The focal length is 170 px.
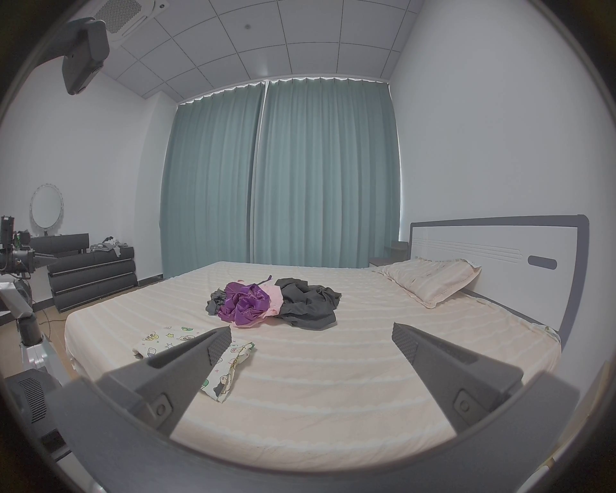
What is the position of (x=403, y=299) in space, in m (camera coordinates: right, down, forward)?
(0.490, 0.269, 0.755)

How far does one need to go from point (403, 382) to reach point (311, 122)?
235.2 centimetres

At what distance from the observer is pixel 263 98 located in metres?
1.707

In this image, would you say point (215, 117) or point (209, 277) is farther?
point (215, 117)

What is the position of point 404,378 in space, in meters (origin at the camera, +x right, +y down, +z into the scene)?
(0.231, 0.314, 0.298)

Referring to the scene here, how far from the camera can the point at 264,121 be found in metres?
1.750

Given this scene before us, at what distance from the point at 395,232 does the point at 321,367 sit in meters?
1.847

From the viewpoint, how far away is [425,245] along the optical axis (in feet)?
4.060

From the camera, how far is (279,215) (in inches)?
73.59

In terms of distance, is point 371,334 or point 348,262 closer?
point 371,334

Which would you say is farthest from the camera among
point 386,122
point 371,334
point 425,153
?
point 386,122

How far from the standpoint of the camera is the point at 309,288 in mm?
781

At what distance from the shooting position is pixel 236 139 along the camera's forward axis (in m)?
1.800

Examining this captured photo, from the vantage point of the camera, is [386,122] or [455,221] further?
[386,122]

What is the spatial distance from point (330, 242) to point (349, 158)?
39.55 inches

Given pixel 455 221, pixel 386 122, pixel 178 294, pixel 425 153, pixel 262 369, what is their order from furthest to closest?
pixel 386 122 > pixel 425 153 > pixel 455 221 > pixel 178 294 > pixel 262 369

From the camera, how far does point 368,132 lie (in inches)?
66.94

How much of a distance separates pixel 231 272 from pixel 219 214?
104.7 cm

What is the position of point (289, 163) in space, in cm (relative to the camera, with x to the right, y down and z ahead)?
(-20.9, -96.8, 179.8)

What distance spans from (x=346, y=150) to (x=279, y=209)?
1046 mm

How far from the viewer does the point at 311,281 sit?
1.105m

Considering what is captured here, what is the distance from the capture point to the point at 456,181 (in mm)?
880

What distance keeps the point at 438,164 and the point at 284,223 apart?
64.05 inches
